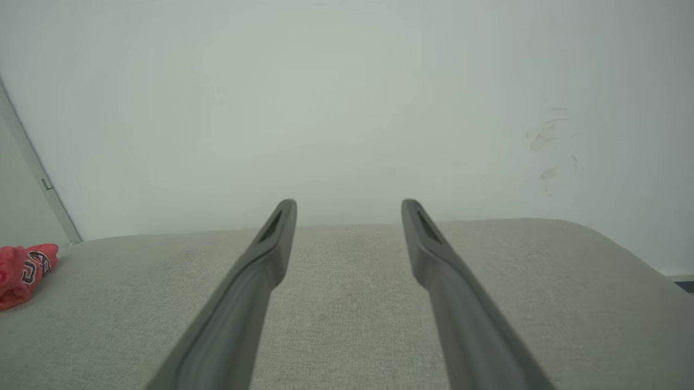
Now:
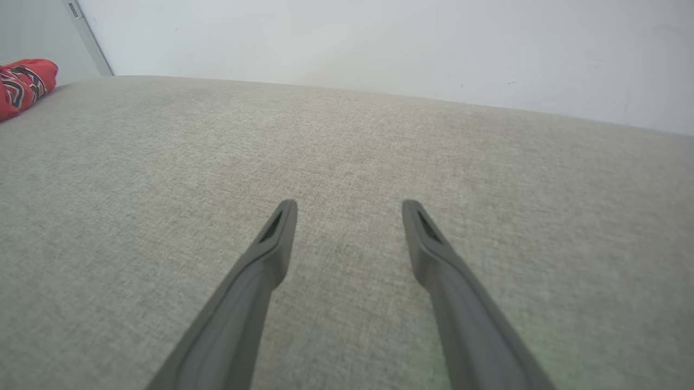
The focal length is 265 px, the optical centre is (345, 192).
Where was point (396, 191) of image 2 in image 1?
[311, 298]
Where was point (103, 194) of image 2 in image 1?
[164, 335]
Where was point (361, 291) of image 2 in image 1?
[298, 344]
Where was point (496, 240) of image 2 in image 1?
[350, 311]
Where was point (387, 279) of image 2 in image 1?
[307, 337]
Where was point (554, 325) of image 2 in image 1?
[364, 337]
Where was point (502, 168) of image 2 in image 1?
[359, 274]
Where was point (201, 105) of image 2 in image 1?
[194, 265]
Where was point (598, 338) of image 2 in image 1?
[378, 338]
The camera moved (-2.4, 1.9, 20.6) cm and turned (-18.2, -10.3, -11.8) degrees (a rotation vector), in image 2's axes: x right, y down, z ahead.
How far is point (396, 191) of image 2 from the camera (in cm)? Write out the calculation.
Match in image 1: (311, 298)
Lens distortion: small
Without the rotation = (311, 298) rotated by (18.2, 10.3, 11.8) degrees = (349, 205)
Disparity in x = 349 - 396 = -47 px
Pixels from centre = 349 - 345 = 4 px
Depth = (focal length × move right - pixels from centre × move ahead) / disparity = (265 × (-2.4) - 4 × 20.6) / (-47) = (-636 - 82.4) / (-47) = -718.4 / (-47) = 15.3 cm
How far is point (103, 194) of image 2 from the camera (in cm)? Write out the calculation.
Match in image 1: (164, 335)
Lens distortion: too large to triangulate
Estimated depth ≈ 15.3 cm
